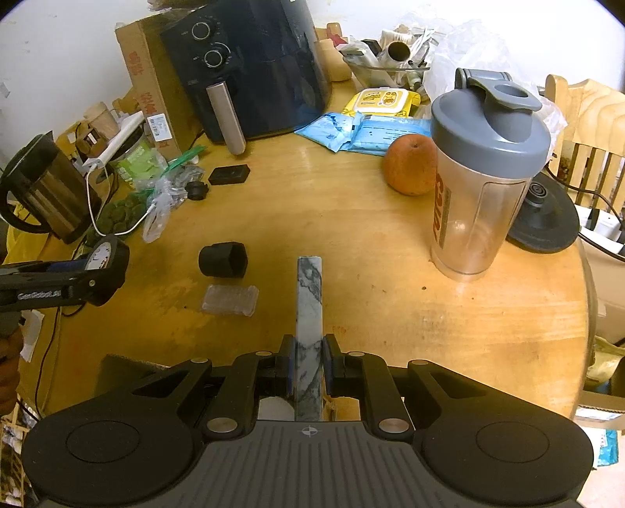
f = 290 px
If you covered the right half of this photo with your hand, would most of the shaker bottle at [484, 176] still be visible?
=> no
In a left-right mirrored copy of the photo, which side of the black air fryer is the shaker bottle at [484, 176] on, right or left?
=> left
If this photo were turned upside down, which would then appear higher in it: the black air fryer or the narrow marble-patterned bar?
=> the narrow marble-patterned bar
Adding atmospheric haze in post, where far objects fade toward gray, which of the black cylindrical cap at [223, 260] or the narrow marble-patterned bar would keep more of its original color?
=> the narrow marble-patterned bar
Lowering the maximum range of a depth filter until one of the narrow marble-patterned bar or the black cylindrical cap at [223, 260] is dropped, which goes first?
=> the black cylindrical cap
